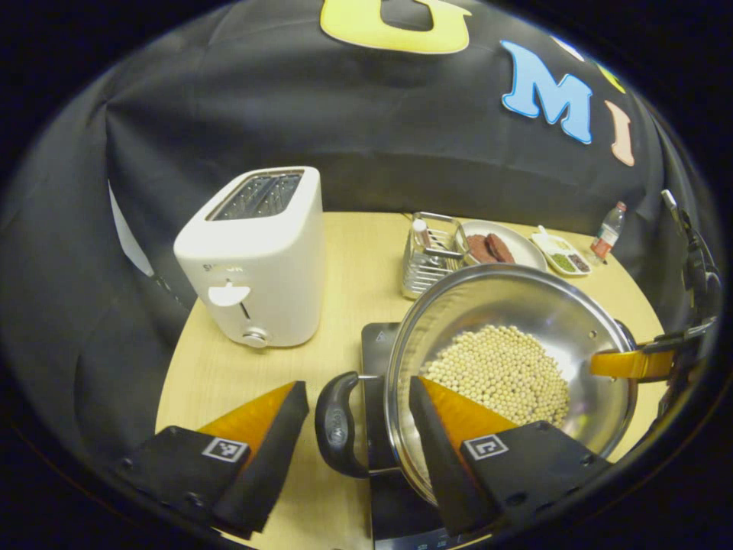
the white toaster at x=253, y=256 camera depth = 162 mm
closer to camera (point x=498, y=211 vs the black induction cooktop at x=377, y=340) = the black induction cooktop at x=377, y=340
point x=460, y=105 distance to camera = 360 mm
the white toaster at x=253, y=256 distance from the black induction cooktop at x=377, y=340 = 159 mm
